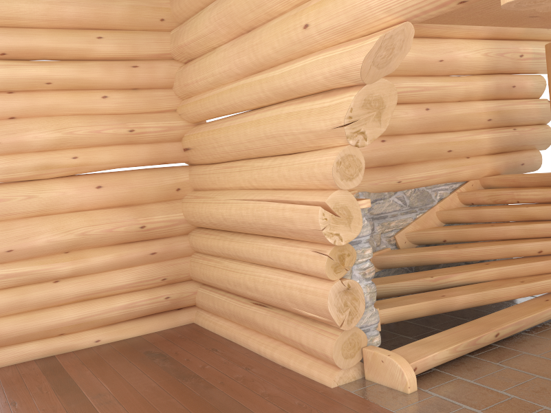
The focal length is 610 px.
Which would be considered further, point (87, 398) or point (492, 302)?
point (492, 302)

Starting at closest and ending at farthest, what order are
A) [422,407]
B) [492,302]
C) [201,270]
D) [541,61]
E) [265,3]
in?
[422,407], [265,3], [492,302], [201,270], [541,61]

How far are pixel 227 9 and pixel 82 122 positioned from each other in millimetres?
2240

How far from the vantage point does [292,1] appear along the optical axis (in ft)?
16.7

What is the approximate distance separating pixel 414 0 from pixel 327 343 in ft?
9.30

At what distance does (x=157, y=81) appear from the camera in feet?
24.1

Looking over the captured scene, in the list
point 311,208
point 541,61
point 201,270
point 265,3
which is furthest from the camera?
point 541,61

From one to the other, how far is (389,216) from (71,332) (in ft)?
12.7

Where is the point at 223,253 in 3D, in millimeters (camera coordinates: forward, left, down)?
(6815, 570, 525)

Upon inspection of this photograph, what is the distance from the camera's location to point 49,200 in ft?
22.6

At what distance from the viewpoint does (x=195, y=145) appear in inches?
285

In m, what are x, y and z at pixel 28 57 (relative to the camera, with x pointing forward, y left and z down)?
(6.76, 2.71, -1.64)

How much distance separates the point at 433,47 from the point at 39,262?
5125 millimetres

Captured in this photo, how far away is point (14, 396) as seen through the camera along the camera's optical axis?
5758mm

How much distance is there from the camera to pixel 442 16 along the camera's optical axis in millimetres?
5300

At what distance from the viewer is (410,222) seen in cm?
713

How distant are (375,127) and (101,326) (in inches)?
167

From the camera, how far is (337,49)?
15.0ft

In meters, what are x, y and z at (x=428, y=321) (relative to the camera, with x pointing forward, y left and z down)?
(6.64, -1.67, 1.26)

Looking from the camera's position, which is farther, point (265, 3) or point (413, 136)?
point (413, 136)

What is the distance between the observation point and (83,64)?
6939mm

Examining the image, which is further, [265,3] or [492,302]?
[492,302]

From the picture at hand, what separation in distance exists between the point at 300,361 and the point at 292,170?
1.72m
